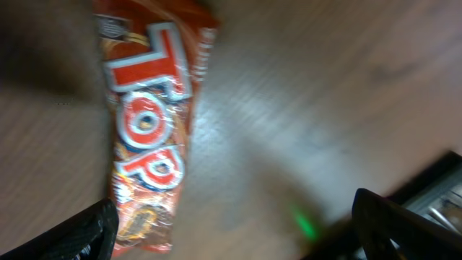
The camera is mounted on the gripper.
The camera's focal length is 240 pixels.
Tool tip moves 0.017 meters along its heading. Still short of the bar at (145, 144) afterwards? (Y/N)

Y

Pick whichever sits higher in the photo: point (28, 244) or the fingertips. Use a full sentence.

In the photo, the fingertips appear higher than point (28, 244).

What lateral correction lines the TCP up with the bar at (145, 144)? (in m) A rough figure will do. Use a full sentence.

The side-to-side move that centers the gripper on the bar at (145, 144) is 0.04 meters to the left.

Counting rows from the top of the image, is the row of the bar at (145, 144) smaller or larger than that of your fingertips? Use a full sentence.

The row number is smaller for the bar at (145, 144).

